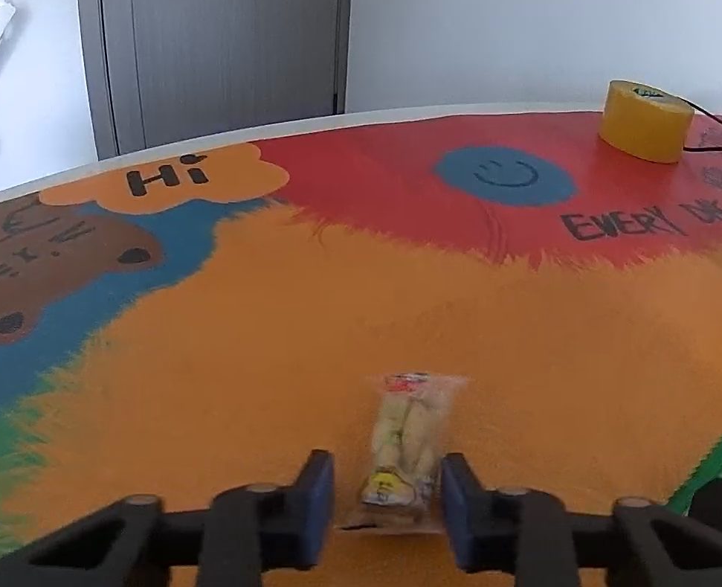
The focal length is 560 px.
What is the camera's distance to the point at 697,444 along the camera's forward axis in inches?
7.06

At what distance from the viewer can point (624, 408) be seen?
0.637ft

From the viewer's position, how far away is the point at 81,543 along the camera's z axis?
79 millimetres

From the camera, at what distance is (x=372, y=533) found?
148mm

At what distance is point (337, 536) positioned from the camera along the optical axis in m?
0.15

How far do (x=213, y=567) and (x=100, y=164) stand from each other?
0.35 m

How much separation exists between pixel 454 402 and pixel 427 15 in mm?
1373

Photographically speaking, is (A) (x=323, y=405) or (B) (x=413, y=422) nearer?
(B) (x=413, y=422)

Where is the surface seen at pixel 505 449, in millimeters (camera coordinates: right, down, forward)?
(49, 53, 179)

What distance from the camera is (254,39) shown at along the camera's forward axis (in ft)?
5.42

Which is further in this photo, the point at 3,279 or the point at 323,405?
the point at 3,279

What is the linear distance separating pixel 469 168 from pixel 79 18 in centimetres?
151.8

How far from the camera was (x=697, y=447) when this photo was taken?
0.18 meters

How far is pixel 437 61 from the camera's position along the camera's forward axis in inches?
52.81

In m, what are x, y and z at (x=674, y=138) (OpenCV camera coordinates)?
(0.258, -0.135, 0.397)

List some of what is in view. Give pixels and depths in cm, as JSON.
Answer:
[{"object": "yellow tape roll", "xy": [645, 121], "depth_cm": 39.7}, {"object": "colourful mat", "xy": [247, 300], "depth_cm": 23.8}]

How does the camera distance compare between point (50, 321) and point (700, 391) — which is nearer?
point (700, 391)

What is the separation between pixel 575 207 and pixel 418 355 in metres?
0.17
